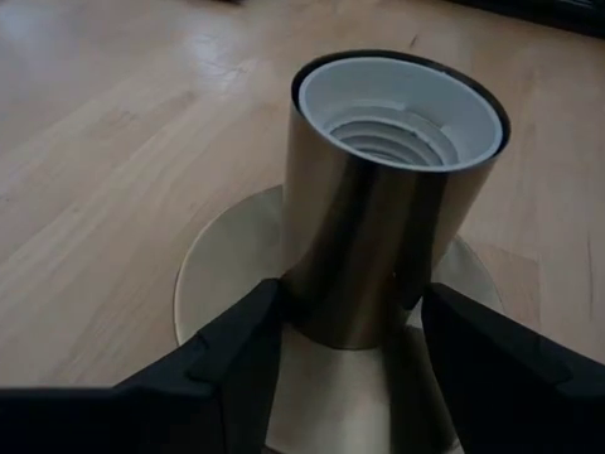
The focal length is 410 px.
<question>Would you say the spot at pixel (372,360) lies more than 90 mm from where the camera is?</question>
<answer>Yes</answer>
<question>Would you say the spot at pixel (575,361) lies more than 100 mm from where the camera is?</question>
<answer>No</answer>
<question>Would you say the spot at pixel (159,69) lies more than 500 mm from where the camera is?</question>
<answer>No</answer>
